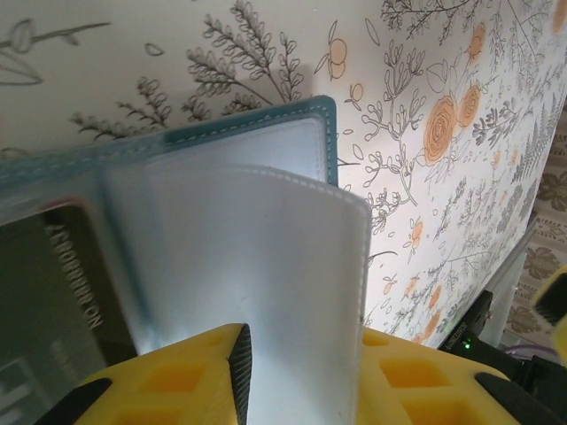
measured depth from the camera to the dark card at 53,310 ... 0.072 m
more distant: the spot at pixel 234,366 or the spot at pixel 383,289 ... the spot at pixel 383,289
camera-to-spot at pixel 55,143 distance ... 0.074 m
